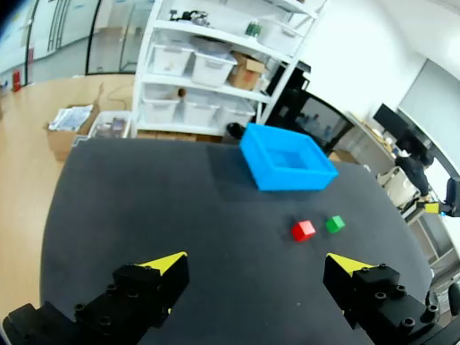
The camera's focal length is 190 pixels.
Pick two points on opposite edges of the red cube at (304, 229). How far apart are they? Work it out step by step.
Actual size ≈ 4.4 cm
Opposite edges: (293, 235), (313, 225)
Size in the image = √((313 − 293)² + (235 − 225)²) = 22 px
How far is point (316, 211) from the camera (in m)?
0.447
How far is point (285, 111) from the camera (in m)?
1.332
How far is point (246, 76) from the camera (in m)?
1.267
